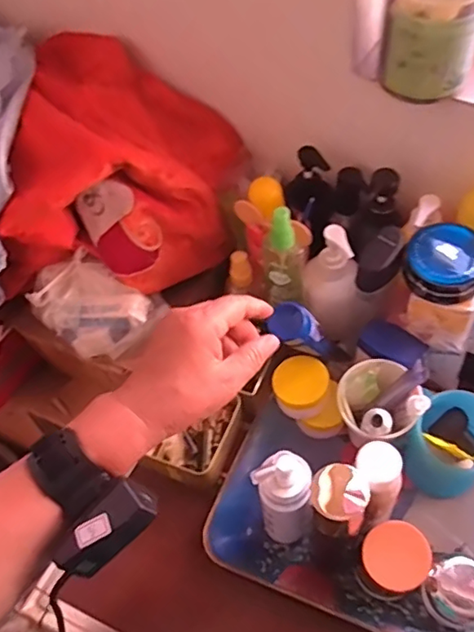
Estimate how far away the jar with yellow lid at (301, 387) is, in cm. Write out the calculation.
Opposite edges: (299, 354), (299, 419)
Real size ≈ 6.8 cm
Size in pixels = 419 − 354 = 65 px
Focal length ≈ 570 px
Distance from the camera = focal length × real size ÷ size in pixels = 570 × 6.8 ÷ 65 = 59.6 cm
